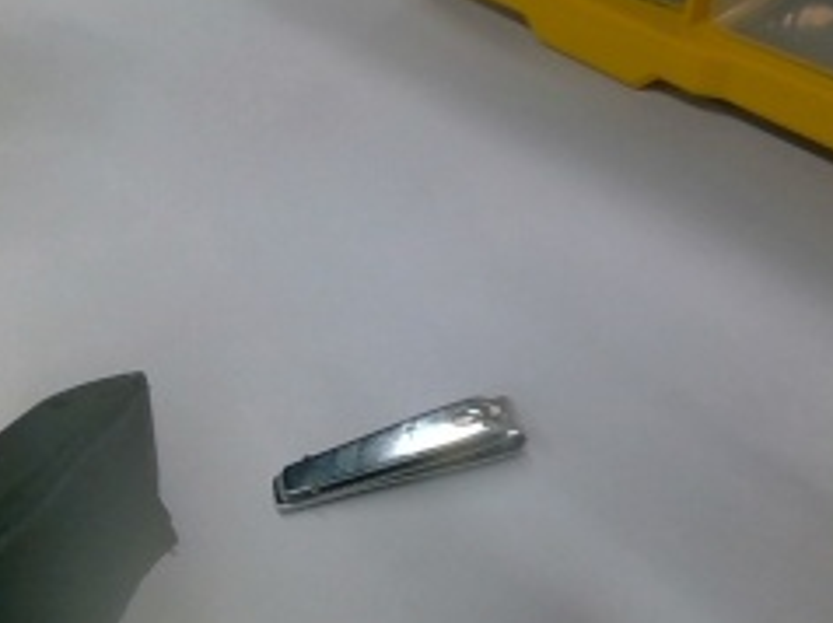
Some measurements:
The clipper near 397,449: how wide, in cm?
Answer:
1.3 cm
